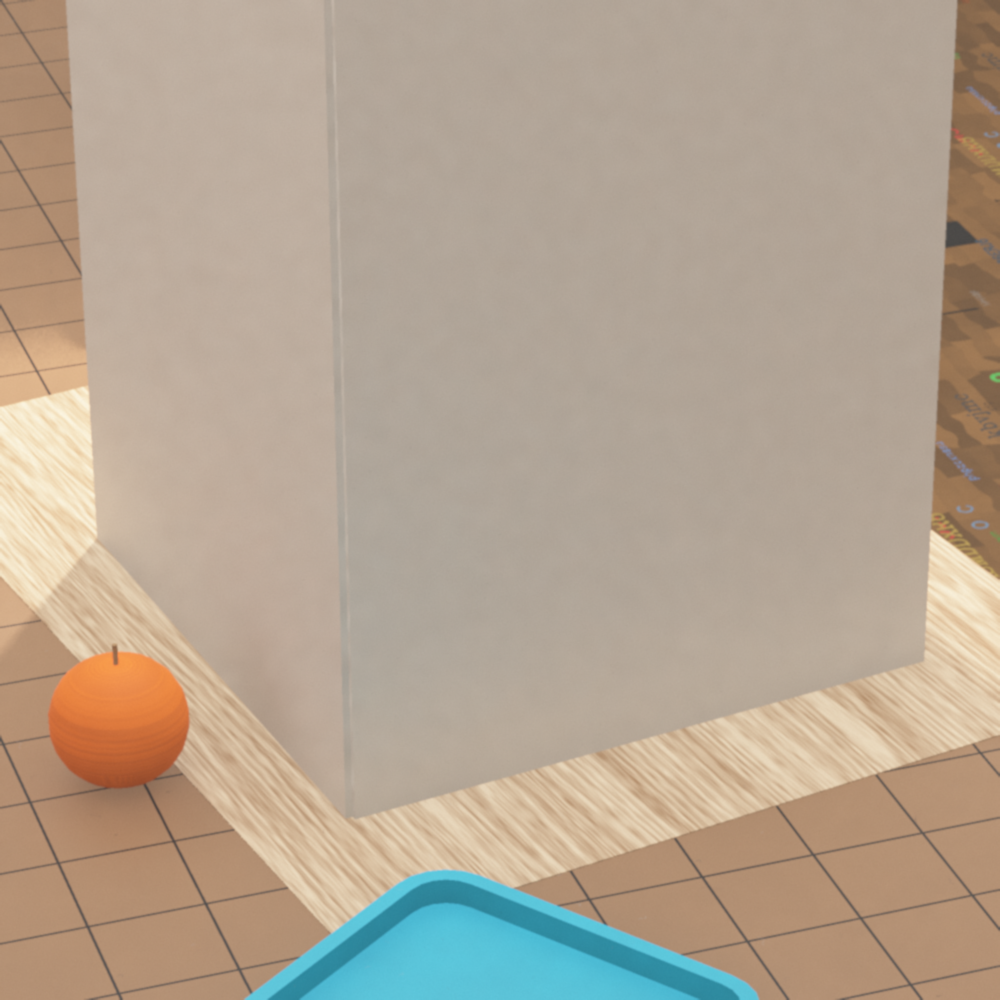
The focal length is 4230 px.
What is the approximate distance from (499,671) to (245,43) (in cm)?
31.0

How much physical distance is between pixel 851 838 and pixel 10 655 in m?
0.42

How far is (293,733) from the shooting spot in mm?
1939

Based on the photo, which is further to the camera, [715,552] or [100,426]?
[100,426]

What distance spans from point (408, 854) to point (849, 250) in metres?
0.33

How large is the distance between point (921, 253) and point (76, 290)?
641 millimetres

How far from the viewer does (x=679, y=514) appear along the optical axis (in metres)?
1.91

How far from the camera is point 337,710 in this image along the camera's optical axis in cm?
188.2

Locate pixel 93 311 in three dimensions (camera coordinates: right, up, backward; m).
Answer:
(-0.198, 0.092, -2.060)

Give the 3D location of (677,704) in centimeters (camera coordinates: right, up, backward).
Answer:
(8.2, -9.5, -196.2)

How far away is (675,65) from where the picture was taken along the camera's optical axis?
5.926 feet

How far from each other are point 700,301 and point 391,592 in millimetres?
187

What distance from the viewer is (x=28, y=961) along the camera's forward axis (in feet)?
5.93

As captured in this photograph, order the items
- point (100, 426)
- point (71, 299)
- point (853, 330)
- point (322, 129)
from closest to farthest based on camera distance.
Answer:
1. point (322, 129)
2. point (853, 330)
3. point (100, 426)
4. point (71, 299)

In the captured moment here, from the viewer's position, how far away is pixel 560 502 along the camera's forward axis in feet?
6.17

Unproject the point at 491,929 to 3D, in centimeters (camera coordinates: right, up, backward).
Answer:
(-0.4, -18.5, -182.0)

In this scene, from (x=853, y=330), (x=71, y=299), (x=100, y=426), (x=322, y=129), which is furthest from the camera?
(x=71, y=299)

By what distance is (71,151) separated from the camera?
2.56 m

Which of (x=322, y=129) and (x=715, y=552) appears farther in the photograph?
(x=715, y=552)

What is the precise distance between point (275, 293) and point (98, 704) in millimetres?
207

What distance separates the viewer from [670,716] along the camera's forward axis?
196.3cm

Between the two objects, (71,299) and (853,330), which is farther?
(71,299)

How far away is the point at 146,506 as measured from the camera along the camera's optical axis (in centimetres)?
205.4
